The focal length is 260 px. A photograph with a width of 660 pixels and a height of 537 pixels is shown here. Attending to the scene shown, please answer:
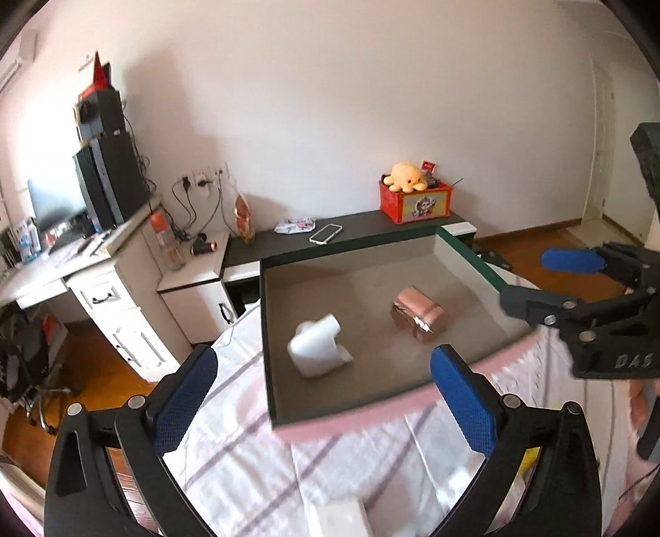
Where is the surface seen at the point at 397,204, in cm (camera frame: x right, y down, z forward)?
(31.1, -29.2, 113.6)

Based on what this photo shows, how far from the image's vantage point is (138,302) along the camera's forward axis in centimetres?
74.4

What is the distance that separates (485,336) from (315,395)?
0.675 feet

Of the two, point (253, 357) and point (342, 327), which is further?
point (342, 327)

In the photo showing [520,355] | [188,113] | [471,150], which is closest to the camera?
[520,355]

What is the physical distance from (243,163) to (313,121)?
1.225 feet

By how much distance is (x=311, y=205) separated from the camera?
126.4cm

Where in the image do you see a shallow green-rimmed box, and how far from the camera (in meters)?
(264, 323), 0.256 meters

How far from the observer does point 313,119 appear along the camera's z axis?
1.036 metres

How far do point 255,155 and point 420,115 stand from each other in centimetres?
85.5

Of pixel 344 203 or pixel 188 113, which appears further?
pixel 344 203

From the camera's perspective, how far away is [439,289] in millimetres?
340

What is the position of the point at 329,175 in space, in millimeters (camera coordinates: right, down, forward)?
(-1, -449, 1201)

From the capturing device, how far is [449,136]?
119.9cm

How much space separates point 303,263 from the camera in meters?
0.362

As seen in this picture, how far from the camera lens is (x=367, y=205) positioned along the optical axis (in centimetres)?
133.1

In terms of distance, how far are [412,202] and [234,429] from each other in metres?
1.148

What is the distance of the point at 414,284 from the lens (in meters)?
0.354

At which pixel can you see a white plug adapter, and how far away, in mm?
(318,347), 229 mm

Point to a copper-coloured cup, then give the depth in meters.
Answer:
[419,316], 0.255 meters
